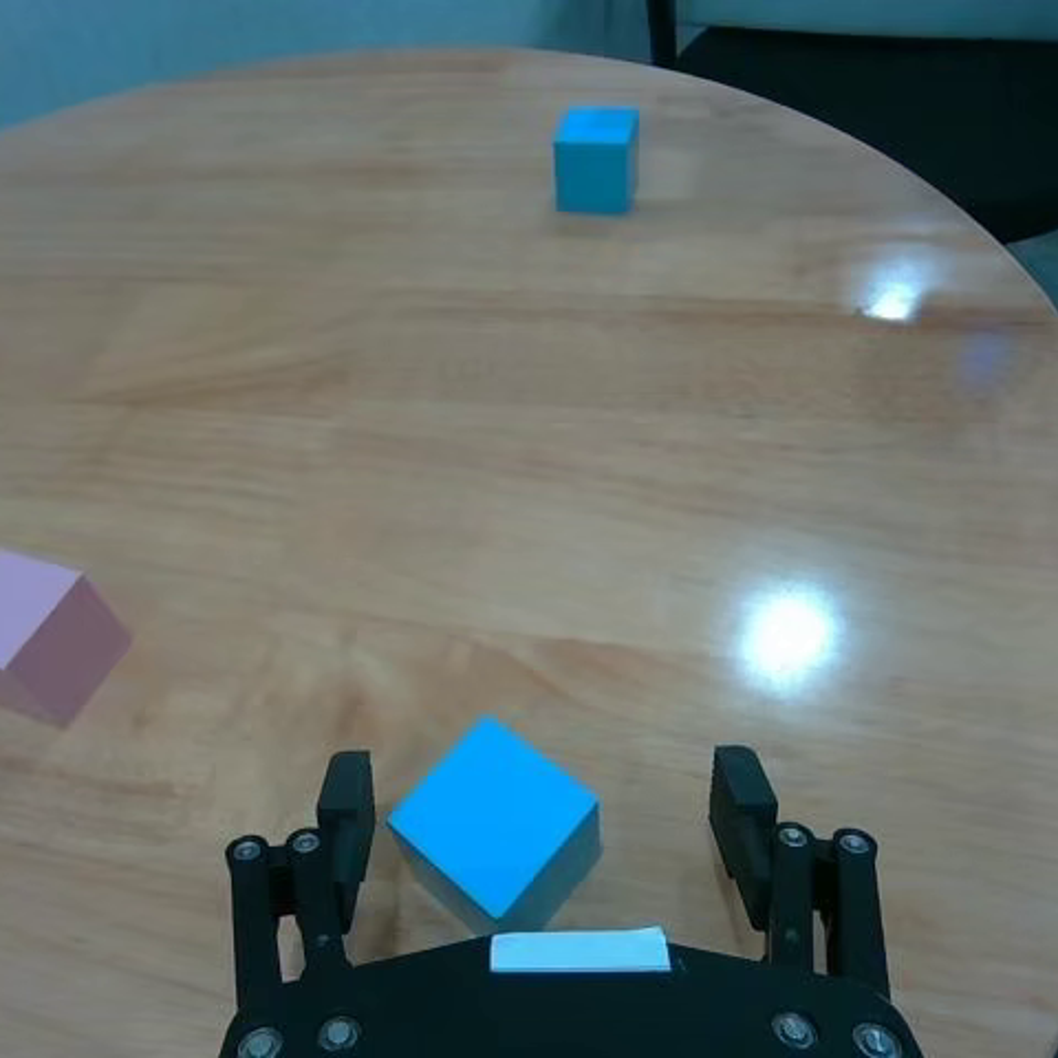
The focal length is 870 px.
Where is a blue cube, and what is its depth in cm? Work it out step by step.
Position in the image: (598, 137)
Edge pixels: (596, 106), (596, 212)
Apparent span = 212 − 106 = 106 px
True span ≈ 4.1 cm
Distance from the camera = focal length × true span / apparent span = 870 × 4.1 / 106 = 33.7 cm
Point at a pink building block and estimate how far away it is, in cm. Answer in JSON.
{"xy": [25, 629], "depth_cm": 20.8}
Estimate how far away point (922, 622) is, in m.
0.218
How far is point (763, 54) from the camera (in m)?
1.166
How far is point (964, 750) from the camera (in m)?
0.195
